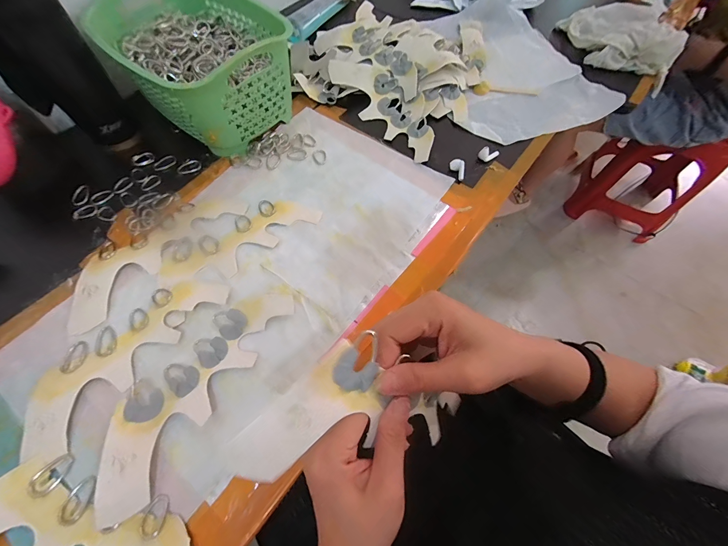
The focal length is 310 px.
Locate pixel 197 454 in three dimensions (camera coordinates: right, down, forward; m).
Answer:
(-0.151, 0.165, 0.283)

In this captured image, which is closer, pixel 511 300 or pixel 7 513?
pixel 7 513

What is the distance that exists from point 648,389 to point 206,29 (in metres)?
0.697

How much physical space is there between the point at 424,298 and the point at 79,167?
584 mm

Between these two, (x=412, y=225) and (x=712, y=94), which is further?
(x=712, y=94)

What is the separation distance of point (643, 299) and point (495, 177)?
47.25 inches

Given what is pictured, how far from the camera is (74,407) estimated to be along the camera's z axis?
300mm

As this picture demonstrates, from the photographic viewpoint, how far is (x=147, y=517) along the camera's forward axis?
0.263 m

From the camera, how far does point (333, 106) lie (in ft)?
1.672

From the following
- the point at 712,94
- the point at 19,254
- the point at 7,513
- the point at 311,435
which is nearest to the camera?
the point at 311,435

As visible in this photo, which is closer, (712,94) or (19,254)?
(19,254)

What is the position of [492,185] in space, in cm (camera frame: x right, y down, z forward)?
(18.0, -12.3, 43.6)

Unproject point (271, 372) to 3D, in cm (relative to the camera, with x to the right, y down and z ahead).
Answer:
(-9.4, 10.1, 31.6)

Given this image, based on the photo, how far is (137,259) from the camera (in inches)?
14.66

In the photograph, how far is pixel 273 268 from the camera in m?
0.368

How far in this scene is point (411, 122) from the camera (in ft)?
1.592

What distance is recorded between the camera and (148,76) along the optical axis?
1.158 ft

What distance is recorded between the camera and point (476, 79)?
0.528 m

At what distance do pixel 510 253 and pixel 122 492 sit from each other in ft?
4.384

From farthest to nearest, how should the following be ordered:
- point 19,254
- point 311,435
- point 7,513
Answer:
point 19,254
point 7,513
point 311,435

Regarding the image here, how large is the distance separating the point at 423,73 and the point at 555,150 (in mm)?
1083

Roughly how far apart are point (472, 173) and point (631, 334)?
3.704ft

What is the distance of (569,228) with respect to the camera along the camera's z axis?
1.313 m
